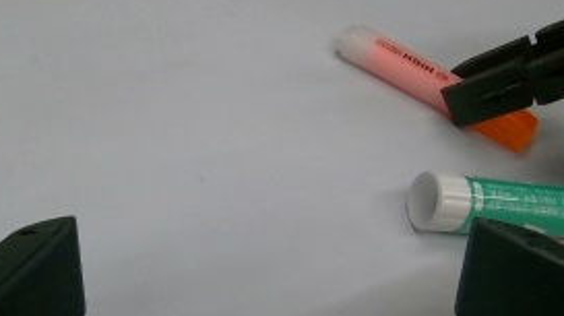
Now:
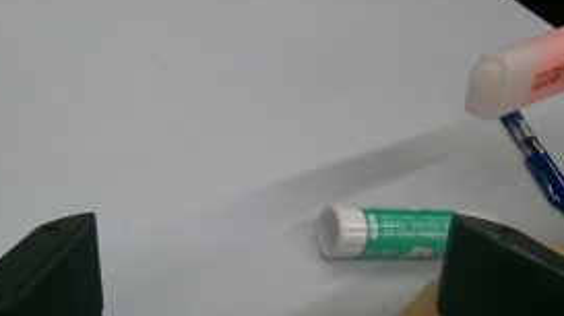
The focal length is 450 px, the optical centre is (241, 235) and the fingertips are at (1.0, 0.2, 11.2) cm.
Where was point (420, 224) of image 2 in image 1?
[534, 197]
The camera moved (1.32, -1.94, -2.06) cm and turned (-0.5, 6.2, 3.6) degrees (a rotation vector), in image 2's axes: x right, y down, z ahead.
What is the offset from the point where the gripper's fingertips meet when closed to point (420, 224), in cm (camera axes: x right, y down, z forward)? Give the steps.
Same point in image 1: (534, 197)
Lens distortion: small
Without the rotation = (534, 197) rotated by (0.5, -6.2, -3.6) degrees = (466, 180)
Parallax in x = 466 - 420 = 46 px
Pixels from centre = 466 - 241 = 225 px
Depth = (focal length * move right - pixels from centre * move ahead) / parallax = (450 * 1.32 - 225 * (-2.06)) / 46 = (594 - (-463.5)) / 46 = 1057.5 / 46 = 23.0 cm
Right of the camera = (x - centre x) * depth / focal length = (420 - 241) * 23.0 / 450 = 9.1 cm
Down from the camera = (y - centre y) * depth / focal length = (224 - 235) * 23.0 / 450 = -0.6 cm
Offset = (right, down, depth) - fingertips = (9.1, -0.6, 23.0) - (1.0, 0.2, 11.2) = (8.1, -0.8, 11.8) cm
If I closed now, would that point be between the fingertips? no
